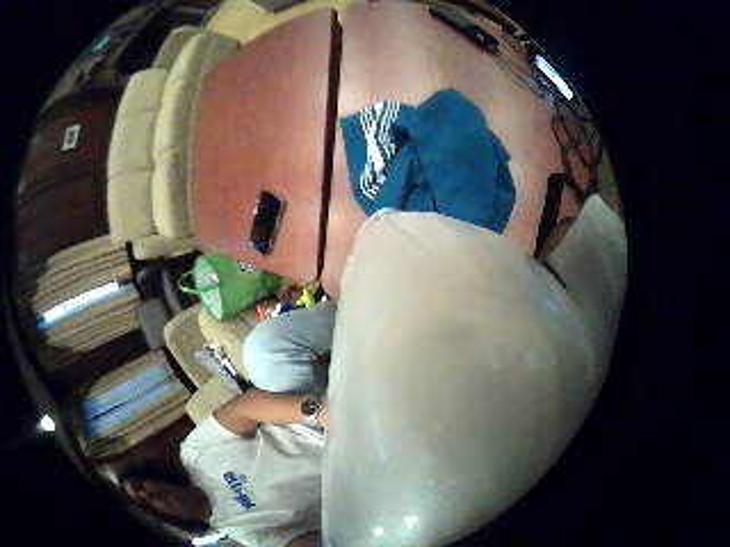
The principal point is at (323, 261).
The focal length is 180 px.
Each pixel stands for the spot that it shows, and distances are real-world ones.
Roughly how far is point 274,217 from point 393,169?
0.267 meters

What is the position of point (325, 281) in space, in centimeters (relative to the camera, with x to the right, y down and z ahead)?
(0.3, 4.3, 38.2)

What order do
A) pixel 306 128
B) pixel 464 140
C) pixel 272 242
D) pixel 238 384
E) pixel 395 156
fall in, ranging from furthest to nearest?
pixel 238 384 → pixel 272 242 → pixel 306 128 → pixel 395 156 → pixel 464 140

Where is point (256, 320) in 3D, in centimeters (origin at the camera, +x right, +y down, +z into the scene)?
(-33.7, 29.6, 83.3)

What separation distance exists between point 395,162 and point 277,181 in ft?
0.847

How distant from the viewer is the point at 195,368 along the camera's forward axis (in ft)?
2.742

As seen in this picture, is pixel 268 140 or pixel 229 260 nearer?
pixel 268 140

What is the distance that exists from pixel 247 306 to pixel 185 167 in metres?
0.919

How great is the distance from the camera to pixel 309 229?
1.171 ft

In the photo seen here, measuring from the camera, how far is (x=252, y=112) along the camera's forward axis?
0.347 m

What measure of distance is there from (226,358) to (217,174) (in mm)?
787

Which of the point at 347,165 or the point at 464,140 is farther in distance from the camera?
the point at 347,165

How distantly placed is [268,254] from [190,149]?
3.340 feet

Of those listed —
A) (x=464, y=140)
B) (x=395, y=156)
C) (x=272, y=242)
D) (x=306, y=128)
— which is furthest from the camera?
(x=272, y=242)

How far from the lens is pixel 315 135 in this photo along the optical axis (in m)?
0.292

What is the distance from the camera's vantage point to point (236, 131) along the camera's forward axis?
15.38 inches

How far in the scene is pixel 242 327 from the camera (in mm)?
779

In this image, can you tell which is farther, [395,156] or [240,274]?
[240,274]

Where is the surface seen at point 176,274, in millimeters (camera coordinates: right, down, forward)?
(-1222, 108, 1197)

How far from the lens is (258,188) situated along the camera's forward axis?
399 millimetres

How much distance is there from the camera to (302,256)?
385mm

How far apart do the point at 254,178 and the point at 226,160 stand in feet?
0.502

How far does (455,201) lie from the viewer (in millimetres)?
184
